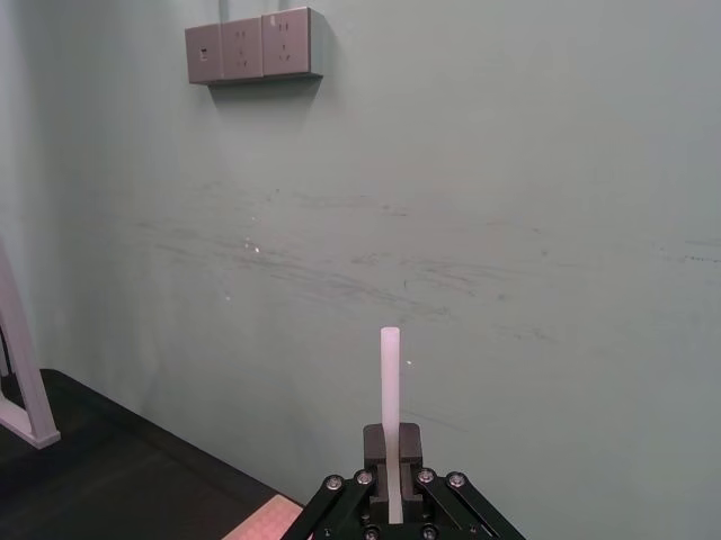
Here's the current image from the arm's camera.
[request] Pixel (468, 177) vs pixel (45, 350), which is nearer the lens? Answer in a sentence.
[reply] That would be pixel (468, 177).
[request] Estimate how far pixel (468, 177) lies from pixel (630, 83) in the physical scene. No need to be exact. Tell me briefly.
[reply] Approximately 8 in.
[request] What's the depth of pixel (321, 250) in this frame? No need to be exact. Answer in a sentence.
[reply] It's about 30 in away.
